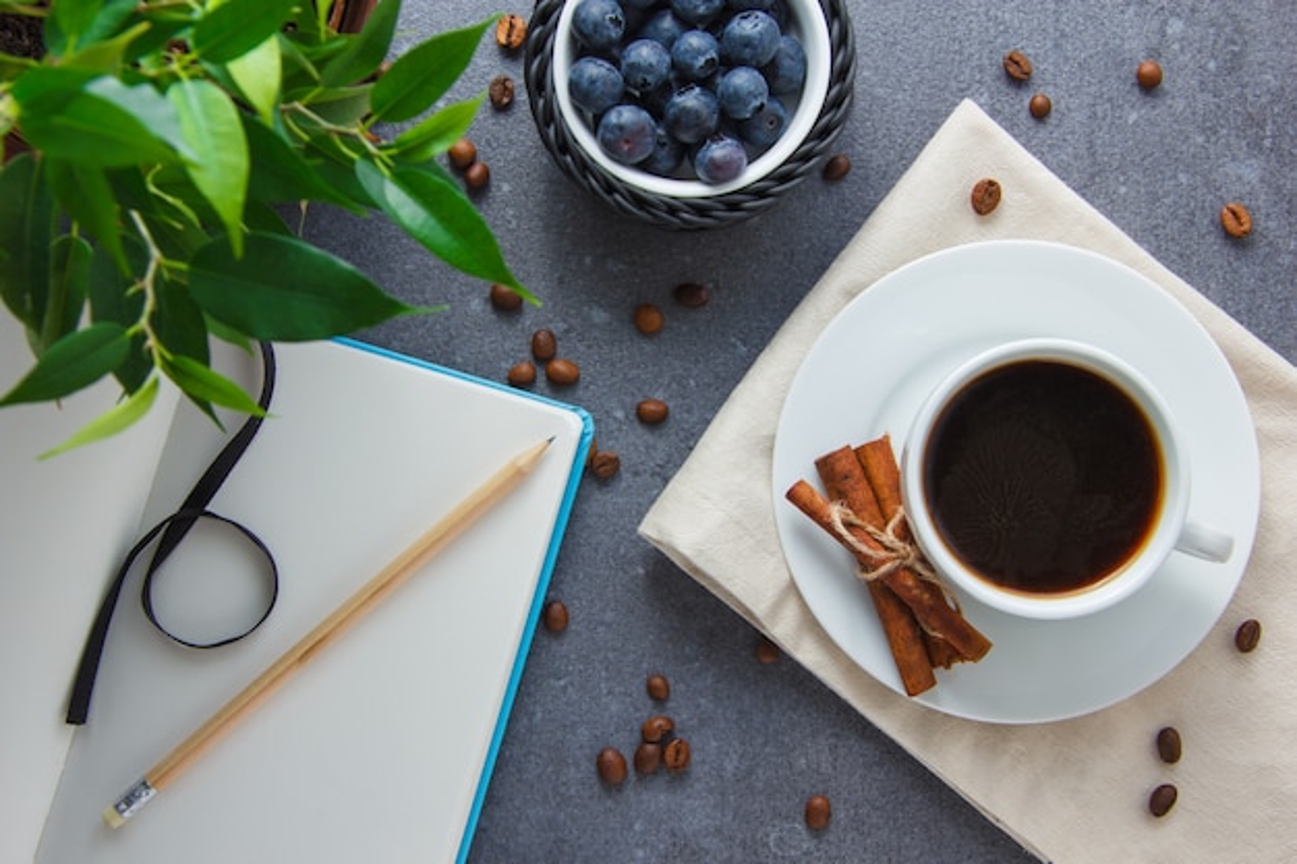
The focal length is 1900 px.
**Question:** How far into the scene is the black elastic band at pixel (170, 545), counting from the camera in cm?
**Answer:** 62.0

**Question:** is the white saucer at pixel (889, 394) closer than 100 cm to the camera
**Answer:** Yes

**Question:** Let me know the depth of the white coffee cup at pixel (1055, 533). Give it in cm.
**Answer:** 58.5

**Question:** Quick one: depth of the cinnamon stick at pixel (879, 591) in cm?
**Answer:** 60.5

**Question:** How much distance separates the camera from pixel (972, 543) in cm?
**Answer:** 58.6

